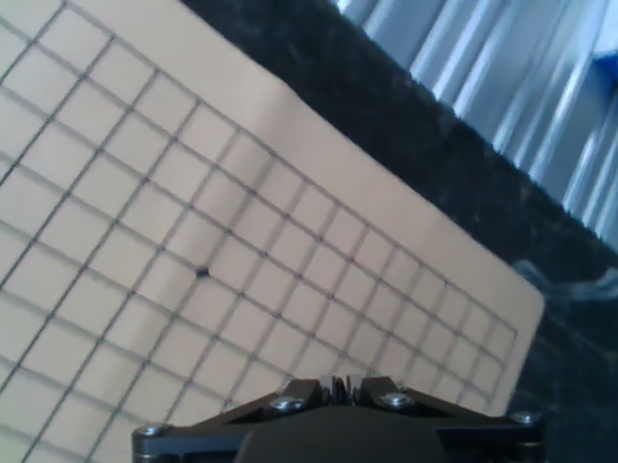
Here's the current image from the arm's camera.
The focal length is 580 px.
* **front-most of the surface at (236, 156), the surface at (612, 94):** surface at (236, 156)
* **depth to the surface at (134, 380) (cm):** 26.6
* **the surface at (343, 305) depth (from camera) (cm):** 31.5
